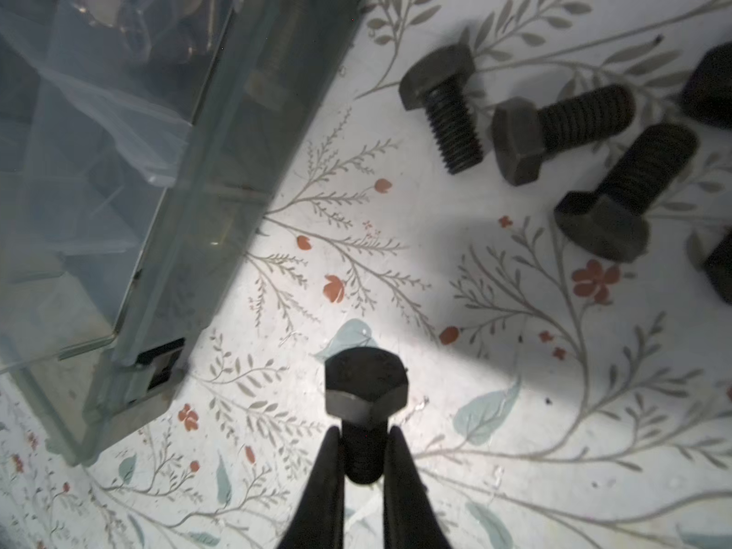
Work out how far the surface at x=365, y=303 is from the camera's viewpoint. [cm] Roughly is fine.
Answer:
Close to 13 cm.
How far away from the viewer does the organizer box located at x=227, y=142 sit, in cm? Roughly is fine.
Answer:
About 10 cm from the camera.
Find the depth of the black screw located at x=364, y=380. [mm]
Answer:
81 mm from the camera.
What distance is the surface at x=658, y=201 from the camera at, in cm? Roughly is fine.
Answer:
Close to 9 cm.
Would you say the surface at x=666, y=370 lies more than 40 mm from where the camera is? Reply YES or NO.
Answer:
YES
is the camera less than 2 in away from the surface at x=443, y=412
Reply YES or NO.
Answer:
NO
